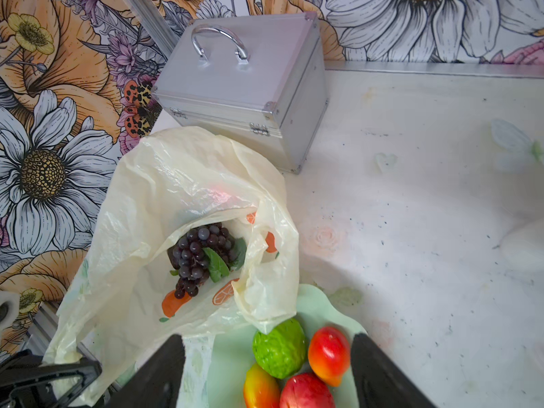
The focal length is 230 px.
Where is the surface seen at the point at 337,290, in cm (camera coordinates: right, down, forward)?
(10.0, 12.6, 35.0)

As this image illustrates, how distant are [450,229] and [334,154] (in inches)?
8.22

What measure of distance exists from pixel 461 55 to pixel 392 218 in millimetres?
305

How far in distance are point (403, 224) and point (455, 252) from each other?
7.2 cm

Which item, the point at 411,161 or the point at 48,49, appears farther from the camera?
the point at 48,49

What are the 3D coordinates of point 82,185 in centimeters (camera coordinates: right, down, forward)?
(-48.4, -4.4, 57.5)

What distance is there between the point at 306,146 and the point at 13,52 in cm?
57.4

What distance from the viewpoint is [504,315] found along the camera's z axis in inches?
11.13

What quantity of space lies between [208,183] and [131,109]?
456 millimetres

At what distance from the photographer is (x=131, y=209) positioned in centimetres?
34.3

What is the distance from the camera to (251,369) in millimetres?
320

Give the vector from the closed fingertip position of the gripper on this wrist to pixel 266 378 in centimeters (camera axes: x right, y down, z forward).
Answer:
(-0.5, 16.9, 21.1)

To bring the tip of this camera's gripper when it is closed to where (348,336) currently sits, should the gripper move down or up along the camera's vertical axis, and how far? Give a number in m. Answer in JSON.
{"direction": "down", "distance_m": 0.103}

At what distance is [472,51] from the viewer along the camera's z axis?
0.408 metres

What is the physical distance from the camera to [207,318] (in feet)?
1.059

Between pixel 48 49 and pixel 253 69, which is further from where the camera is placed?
pixel 48 49

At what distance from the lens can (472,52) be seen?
0.410 m

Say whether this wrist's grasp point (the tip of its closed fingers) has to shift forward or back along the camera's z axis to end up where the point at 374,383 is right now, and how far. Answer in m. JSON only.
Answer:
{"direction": "back", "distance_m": 0.020}

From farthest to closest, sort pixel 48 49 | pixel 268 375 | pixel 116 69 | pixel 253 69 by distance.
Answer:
pixel 116 69 → pixel 48 49 → pixel 253 69 → pixel 268 375

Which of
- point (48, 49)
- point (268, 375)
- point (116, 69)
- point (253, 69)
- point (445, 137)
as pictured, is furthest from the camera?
point (116, 69)

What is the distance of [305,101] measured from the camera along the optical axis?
1.231 feet

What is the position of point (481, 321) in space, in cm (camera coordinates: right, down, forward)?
(26.4, 13.9, 28.6)

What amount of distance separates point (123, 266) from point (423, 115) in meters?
0.518

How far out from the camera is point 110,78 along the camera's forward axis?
0.579m

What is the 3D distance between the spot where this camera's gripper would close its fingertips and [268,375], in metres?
0.271

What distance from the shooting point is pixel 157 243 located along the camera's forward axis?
1.084 feet

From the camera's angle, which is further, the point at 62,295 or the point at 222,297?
the point at 62,295
